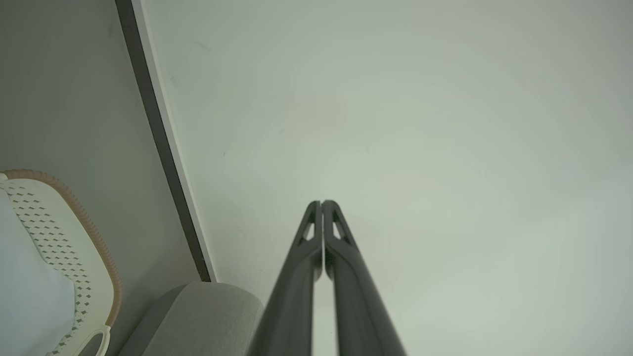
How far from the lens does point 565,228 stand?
776 mm

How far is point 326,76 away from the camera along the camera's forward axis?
1.938 feet

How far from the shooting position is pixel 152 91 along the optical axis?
0.61m

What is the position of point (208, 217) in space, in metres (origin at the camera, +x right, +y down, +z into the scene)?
(-0.370, 0.095, 0.813)

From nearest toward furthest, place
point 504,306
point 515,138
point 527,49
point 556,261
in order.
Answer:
point 527,49, point 515,138, point 556,261, point 504,306

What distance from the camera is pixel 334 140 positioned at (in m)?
0.67

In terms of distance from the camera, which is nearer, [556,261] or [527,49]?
[527,49]

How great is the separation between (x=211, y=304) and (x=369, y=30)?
2.602 ft

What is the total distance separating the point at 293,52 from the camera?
1.857 ft

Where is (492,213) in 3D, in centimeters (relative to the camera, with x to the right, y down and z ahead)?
(56.3, 7.7, 75.7)

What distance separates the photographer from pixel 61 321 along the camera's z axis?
0.37 metres

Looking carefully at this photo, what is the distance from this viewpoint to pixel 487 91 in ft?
1.94

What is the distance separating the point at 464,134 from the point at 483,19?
26.8 cm

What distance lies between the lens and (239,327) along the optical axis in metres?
0.60

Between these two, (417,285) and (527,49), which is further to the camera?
(417,285)

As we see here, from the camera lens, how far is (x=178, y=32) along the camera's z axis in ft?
1.80

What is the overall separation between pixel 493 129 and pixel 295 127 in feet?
1.75

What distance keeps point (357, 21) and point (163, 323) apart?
86.6cm

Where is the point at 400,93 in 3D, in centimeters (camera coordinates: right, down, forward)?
(21.0, -24.3, 60.4)

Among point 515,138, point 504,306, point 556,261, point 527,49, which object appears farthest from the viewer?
point 504,306

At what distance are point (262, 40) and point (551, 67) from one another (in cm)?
70.2

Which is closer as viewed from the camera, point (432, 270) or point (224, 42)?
point (224, 42)

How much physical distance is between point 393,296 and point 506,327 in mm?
585
